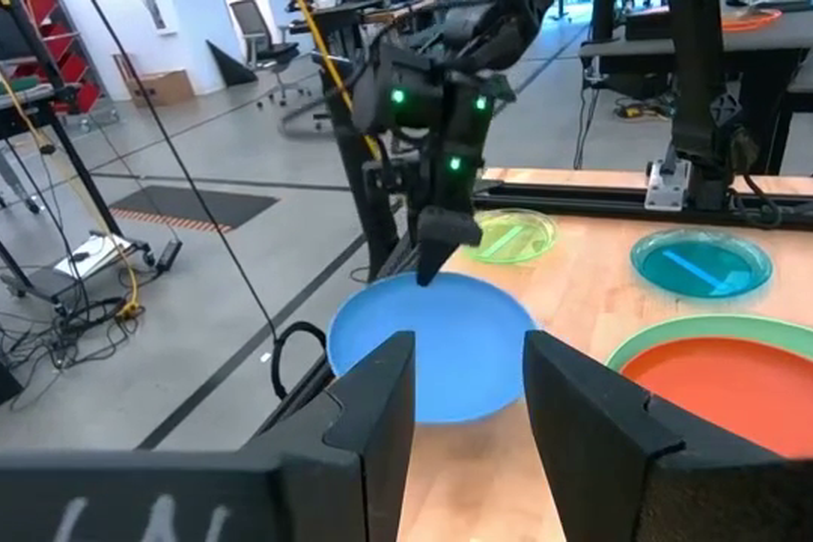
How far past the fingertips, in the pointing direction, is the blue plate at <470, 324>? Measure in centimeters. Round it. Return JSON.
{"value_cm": 38}
